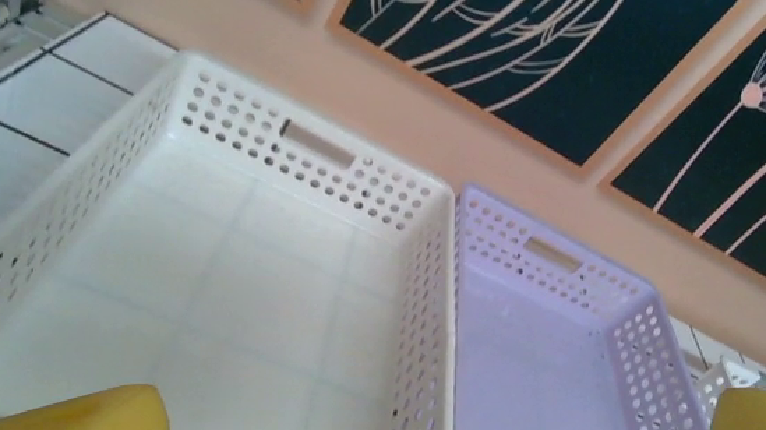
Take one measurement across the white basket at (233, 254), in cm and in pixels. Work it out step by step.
Real span ~ 25.2 cm
Edge pixels: (31, 201), (451, 413)
Apparent span = sqrt((451 - 31)**2 + (413 - 201)**2) = 470 px
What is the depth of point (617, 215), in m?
0.668
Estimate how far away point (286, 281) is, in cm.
42.9
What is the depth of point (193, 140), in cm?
46.9
